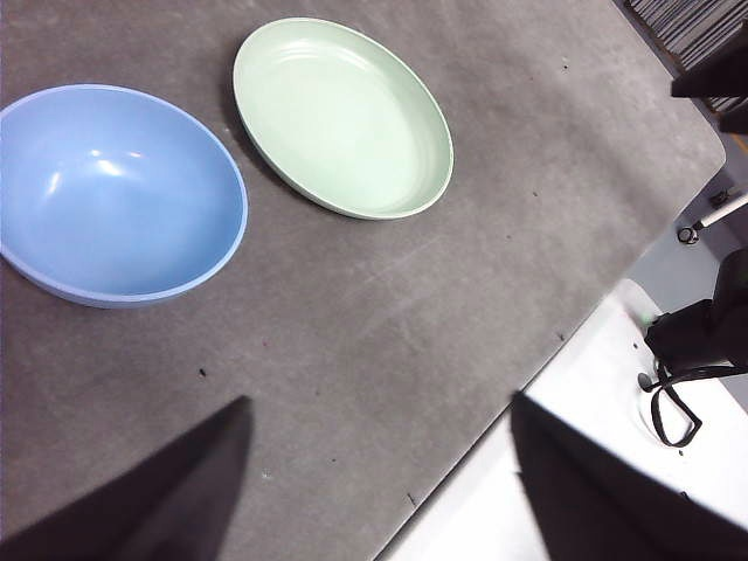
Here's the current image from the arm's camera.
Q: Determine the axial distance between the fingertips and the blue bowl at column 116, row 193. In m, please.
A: 0.227 metres
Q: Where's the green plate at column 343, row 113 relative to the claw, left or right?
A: left
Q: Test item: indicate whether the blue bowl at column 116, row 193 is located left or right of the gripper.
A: left
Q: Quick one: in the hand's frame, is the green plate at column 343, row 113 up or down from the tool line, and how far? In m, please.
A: up 0.045 metres
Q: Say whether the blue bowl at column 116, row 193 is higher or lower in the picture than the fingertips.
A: higher
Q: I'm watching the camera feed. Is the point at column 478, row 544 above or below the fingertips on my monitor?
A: below
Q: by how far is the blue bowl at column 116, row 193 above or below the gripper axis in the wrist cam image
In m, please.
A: up 0.006 metres
